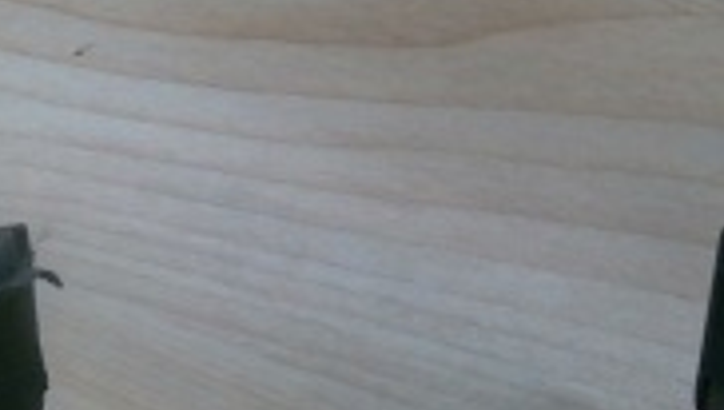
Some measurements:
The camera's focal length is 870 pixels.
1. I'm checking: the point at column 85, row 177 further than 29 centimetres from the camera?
no
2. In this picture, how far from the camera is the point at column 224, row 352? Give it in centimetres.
13.9 centimetres
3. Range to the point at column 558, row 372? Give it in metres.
0.136 metres
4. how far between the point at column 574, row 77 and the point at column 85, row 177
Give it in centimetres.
8.9 centimetres
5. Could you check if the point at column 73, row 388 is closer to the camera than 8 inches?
yes
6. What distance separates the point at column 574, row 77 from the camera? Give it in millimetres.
157 millimetres
